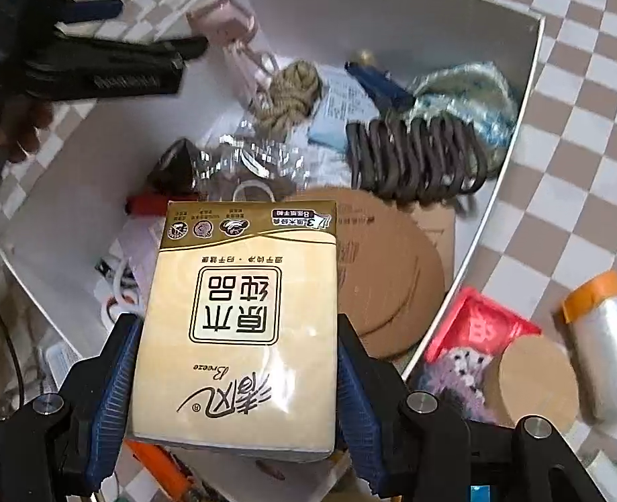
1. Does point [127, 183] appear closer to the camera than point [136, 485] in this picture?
No
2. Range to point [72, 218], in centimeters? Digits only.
28
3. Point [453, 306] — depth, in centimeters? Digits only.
26
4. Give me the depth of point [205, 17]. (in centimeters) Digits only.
28
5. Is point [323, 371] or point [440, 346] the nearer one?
point [323, 371]
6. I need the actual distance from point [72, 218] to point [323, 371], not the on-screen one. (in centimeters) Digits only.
27
